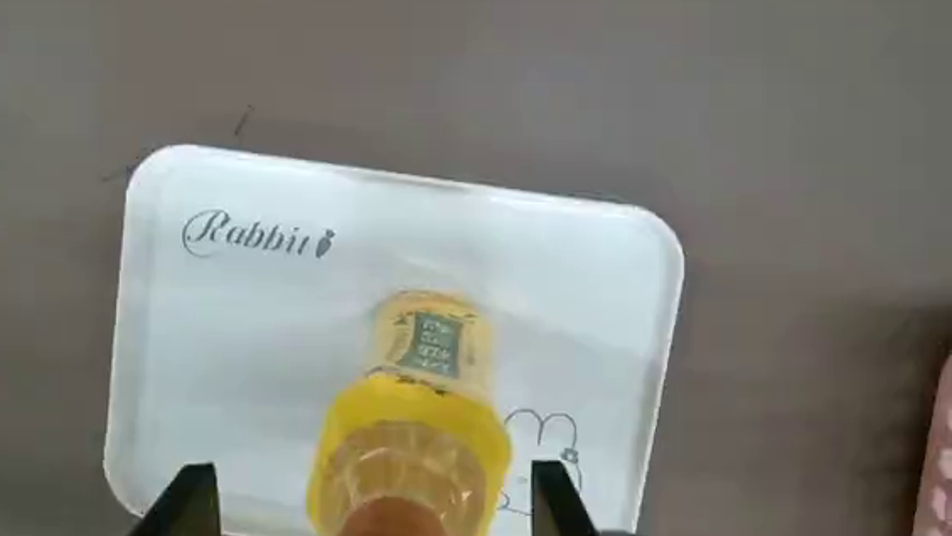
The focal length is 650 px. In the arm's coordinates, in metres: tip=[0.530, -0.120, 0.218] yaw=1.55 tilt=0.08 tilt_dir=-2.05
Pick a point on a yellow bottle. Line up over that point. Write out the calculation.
Yellow bottle: at (415, 445)
Where the gripper would land: (395, 420)
Error right in the image ~ 0.006 m
Error up in the image ~ -0.005 m
Image right, in the arm's axes = (cos(yaw), sin(yaw)) = (cos(1.55), sin(1.55)) = (0.021, 1.000)
Image up, in the arm's axes = (-sin(yaw), cos(yaw)) = (-1.000, 0.021)
Move = error right * image right + error up * image up = 0.006 * (0.021, 1.000) + (-0.005) * (-1.000, 0.021) = (0.005, 0.006) m
Goal = tip + move = (0.530, -0.120) + (0.005, 0.006) = (0.535, -0.114) m
Length of the move = sqrt(0.005**2 + 0.006**2) = 0.008 m
Lined up before moving (within 0.02 m)? 0.008 < 0.02, so yes
